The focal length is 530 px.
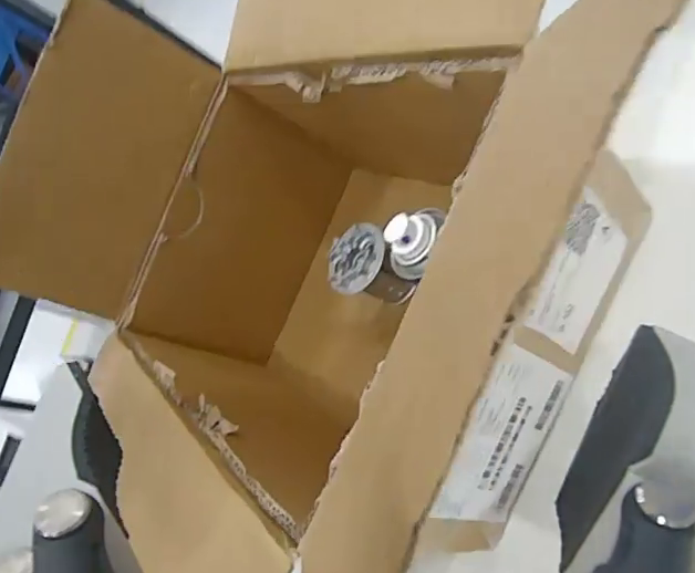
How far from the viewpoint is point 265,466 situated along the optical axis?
32.0cm

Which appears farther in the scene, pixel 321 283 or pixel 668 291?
pixel 321 283

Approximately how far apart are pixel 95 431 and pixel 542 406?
0.845 feet

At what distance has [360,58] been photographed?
30.2cm

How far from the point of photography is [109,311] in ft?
1.480

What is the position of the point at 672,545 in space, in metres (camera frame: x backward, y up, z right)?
(-0.064, -0.034, 0.042)

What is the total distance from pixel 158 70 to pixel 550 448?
0.405m

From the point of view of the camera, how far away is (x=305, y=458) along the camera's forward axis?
13.79 inches

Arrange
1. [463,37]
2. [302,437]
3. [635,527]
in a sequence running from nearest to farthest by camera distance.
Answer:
[635,527] < [463,37] < [302,437]

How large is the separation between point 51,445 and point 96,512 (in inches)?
0.82

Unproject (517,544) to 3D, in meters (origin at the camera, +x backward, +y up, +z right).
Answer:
(-0.314, -0.162, 0.103)

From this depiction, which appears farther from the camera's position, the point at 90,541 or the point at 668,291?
the point at 668,291

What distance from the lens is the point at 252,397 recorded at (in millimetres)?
429

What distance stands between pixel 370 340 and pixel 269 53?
0.234 meters

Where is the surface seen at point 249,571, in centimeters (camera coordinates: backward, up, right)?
(-24.7, -13.6, -4.7)

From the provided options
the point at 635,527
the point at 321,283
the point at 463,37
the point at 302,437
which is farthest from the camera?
the point at 321,283

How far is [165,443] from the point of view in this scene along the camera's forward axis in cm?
33.7

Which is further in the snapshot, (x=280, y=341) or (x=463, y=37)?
(x=280, y=341)

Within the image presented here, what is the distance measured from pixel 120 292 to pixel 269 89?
0.207 meters

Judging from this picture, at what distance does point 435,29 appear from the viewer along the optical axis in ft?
0.841

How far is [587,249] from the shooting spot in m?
0.273

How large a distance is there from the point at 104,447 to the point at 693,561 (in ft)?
0.324

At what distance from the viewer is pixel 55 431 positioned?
96mm
